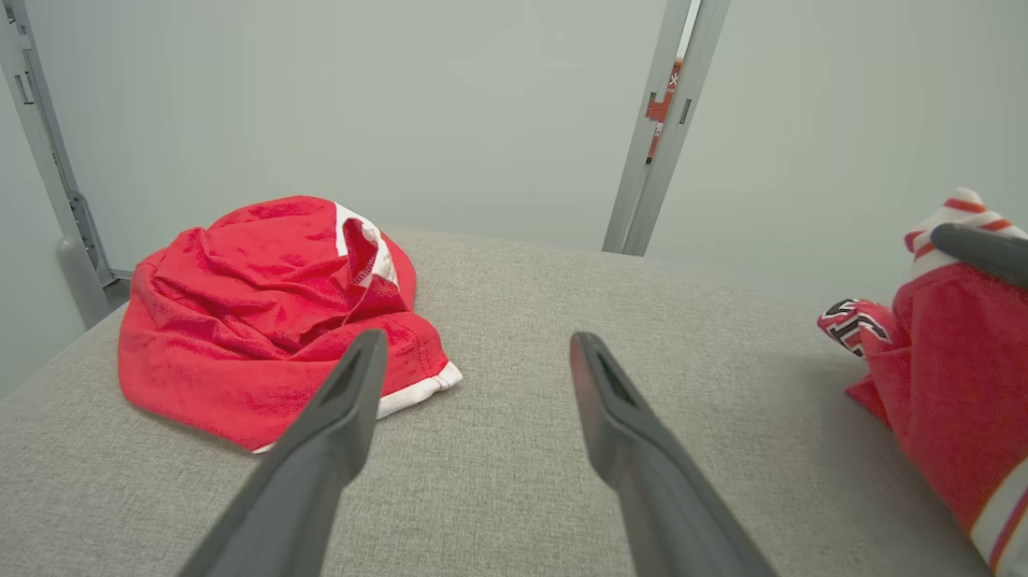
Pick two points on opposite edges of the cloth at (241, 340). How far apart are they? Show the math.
True span ≈ 20.5 cm
Edges: (122, 390), (413, 270)
Span in pixels = √((413 - 122)² + (390 - 270)²) = 315 px
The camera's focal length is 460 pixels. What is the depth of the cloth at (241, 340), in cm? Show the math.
Distance from the camera = focal length · true span / span in pixels = 460 · 20.5 / 315 = 29.9 cm
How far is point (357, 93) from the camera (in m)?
0.693
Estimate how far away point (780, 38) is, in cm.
60.3
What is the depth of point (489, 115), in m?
0.693
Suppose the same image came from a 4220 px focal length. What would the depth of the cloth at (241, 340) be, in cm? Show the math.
Distance from the camera = focal length · true span / span in pixels = 4220 · 20.5 / 315 = 274.6 cm
